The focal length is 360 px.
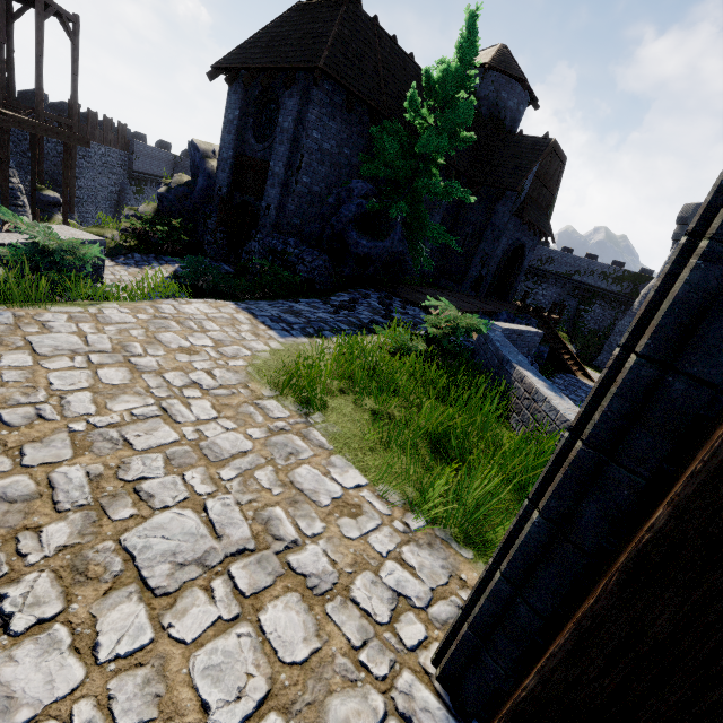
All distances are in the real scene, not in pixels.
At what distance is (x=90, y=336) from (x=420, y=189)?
11.8 meters

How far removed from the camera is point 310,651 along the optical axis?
179cm

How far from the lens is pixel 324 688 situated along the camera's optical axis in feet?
5.49

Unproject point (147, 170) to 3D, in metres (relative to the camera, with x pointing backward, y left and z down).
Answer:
(-36.00, 21.32, -19.07)

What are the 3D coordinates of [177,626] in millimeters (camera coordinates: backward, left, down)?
(-1722, 874, 1262)

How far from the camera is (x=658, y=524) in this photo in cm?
104

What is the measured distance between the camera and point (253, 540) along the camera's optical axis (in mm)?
2266

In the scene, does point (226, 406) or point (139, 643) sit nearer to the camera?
point (139, 643)

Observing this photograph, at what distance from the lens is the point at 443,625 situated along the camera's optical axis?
2.13 metres

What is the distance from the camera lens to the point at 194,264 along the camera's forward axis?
1135 cm

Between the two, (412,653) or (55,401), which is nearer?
(412,653)

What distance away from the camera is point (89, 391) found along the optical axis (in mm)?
3084

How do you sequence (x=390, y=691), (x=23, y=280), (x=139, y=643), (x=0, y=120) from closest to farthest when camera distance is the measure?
(x=139, y=643)
(x=390, y=691)
(x=23, y=280)
(x=0, y=120)

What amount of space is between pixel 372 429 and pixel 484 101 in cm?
2415

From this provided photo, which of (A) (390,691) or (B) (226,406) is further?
(B) (226,406)

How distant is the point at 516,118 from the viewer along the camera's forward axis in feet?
71.6

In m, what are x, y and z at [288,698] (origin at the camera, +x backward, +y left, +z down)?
(-1.60, 0.32, 1.49)

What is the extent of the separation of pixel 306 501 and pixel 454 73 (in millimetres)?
14288

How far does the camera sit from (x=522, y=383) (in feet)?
18.4

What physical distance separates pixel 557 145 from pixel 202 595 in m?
25.2

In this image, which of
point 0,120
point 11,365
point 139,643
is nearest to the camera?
point 139,643

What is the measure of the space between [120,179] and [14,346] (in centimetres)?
3882

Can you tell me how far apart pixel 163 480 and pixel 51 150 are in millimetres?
33789
